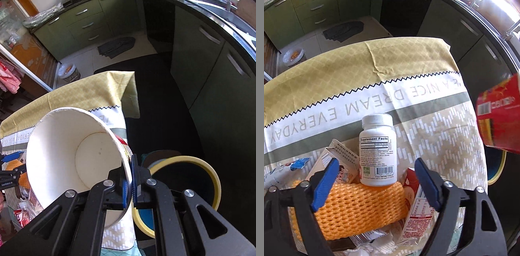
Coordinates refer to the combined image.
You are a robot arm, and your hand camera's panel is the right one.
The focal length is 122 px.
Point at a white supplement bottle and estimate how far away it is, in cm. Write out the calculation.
Location: (377, 150)
Endpoints: (376, 113), (379, 186)
Size in pixels = √((379 - 376)² + (186 - 113)²) = 73 px
Real size ≈ 8.2 cm
Depth = focal length × real size / size in pixels = 122 × 8.2 / 73 = 13.7 cm
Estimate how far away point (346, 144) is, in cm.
17.0
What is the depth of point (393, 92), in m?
0.188
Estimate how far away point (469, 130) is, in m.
0.192
